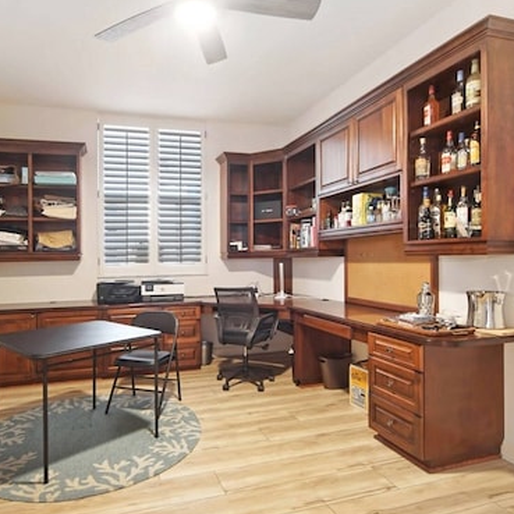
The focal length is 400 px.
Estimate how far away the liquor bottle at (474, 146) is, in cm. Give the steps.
Endpoints: (474, 121), (474, 165)
Real size ≈ 26.6 cm
Apparent size = 165 − 121 = 44 px
Distance = focal length × real size ÷ apparent size = 400 × 26.6 ÷ 44 = 241.8 cm
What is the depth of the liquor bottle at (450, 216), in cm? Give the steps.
Endpoints: (449, 189), (449, 238)
Real size ≈ 32.2 cm
Apparent size = 238 − 189 = 49 px
Distance = focal length × real size ÷ apparent size = 400 × 32.2 ÷ 49 = 262.9 cm
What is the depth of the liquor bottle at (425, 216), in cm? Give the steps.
Endpoints: (426, 186), (426, 240)
Real size ≈ 37.6 cm
Apparent size = 240 − 186 = 54 px
Distance = focal length × real size ÷ apparent size = 400 × 37.6 ÷ 54 = 278.5 cm
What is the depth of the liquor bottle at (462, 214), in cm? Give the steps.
Endpoints: (462, 185), (463, 237)
Real size ≈ 32.5 cm
Apparent size = √((463 − 462)² + (237 − 185)²) = 52 px
Distance = focal length × real size ÷ apparent size = 400 × 32.5 ÷ 52 = 250.0 cm
